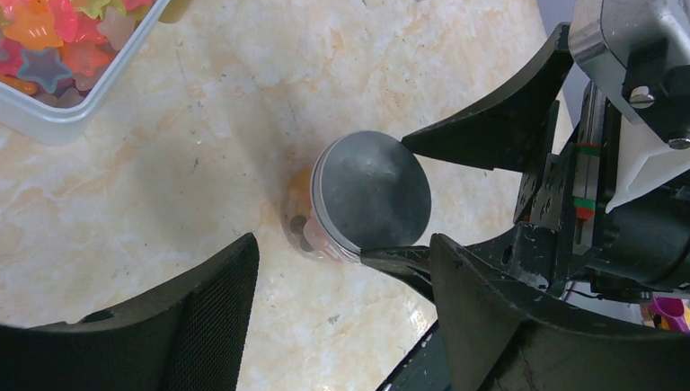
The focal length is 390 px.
Comparing point [393, 226] with point [139, 301], the object at greater depth is point [393, 226].
Comparing point [600, 130] and point [174, 252], the more distant object is point [174, 252].
The camera sees point [346, 76] at a depth of 0.34 m.
Relative to the camera, point [277, 250] sits at a depth of 0.28 m.
A string stretched from point [393, 226] to point [277, 250] would measure 0.09 m.
Measured from the camera, point [162, 183] is 0.24 m away.
